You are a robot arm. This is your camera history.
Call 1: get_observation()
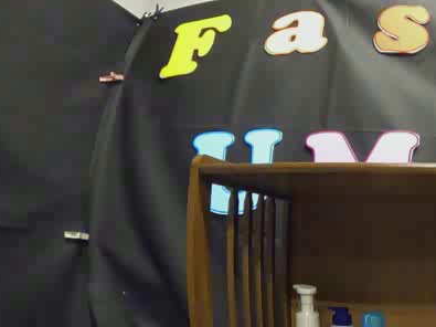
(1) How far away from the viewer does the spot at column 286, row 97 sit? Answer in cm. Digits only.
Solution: 118.0
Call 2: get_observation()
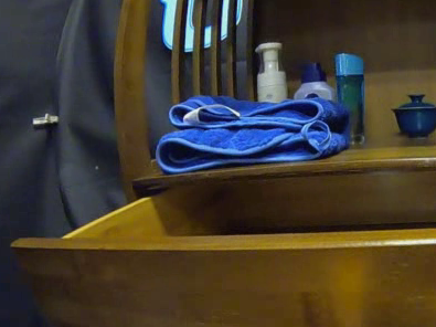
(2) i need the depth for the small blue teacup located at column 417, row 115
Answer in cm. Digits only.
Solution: 42.8
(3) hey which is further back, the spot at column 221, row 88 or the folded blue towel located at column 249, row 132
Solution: spot at column 221, row 88
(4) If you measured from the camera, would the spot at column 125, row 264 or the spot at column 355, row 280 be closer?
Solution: spot at column 355, row 280
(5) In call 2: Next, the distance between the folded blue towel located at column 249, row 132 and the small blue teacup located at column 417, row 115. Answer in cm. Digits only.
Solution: 25.3
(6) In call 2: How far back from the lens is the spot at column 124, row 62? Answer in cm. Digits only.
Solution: 37.0
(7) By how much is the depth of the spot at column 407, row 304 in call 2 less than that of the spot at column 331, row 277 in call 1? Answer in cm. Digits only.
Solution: 55.6
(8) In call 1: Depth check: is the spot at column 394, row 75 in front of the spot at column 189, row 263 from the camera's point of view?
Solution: No
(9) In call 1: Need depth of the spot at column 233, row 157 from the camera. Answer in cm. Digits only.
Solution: 121.2
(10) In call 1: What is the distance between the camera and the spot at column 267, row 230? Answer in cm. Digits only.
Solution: 66.7
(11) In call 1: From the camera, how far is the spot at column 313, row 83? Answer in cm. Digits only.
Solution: 115.0
